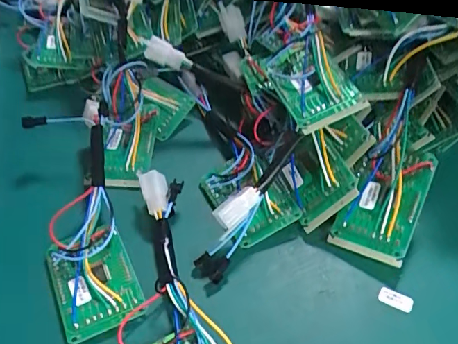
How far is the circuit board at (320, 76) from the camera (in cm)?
32.6
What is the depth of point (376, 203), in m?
0.30
